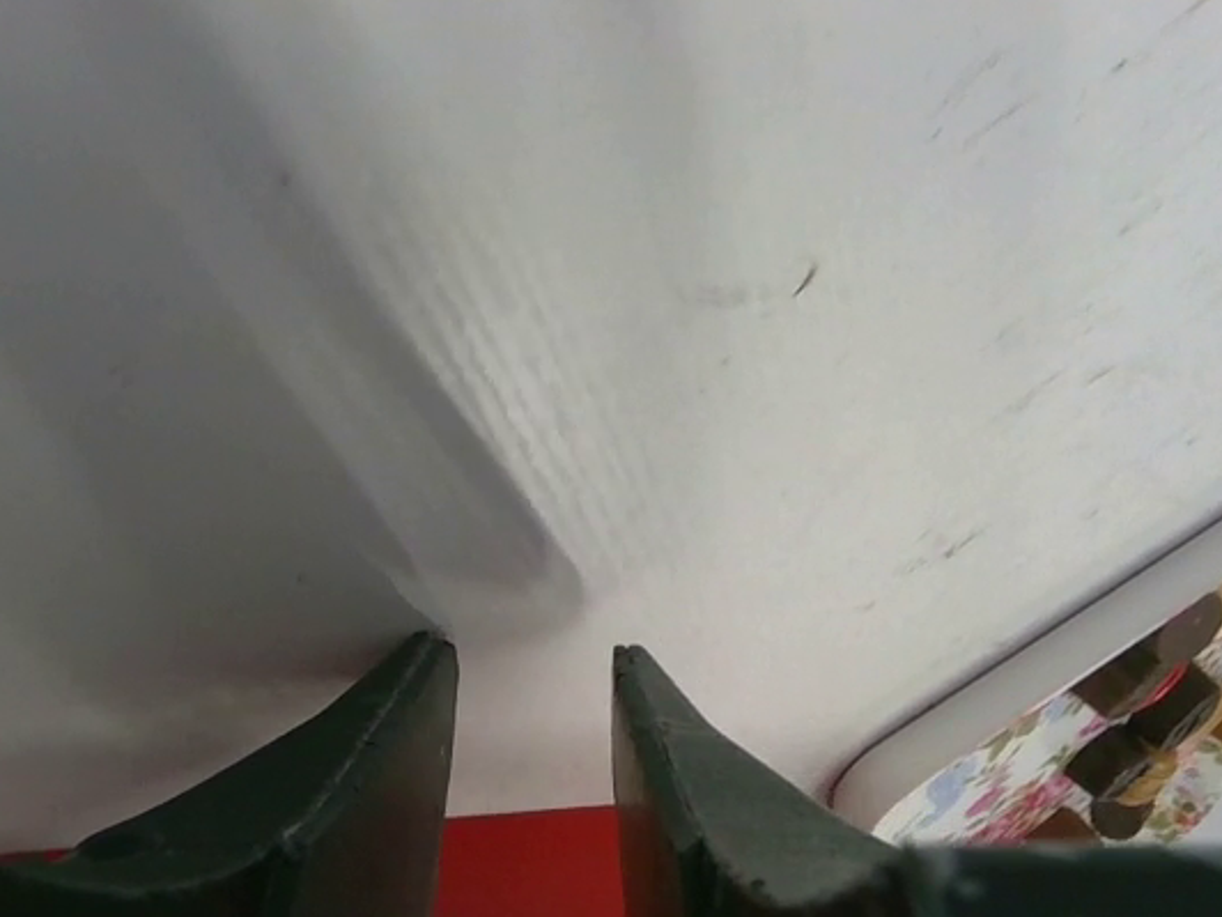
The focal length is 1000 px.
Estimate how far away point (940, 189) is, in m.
0.137
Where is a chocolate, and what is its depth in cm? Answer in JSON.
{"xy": [1172, 718], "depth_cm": 33.0}
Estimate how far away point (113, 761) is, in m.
0.133
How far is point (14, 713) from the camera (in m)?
0.120
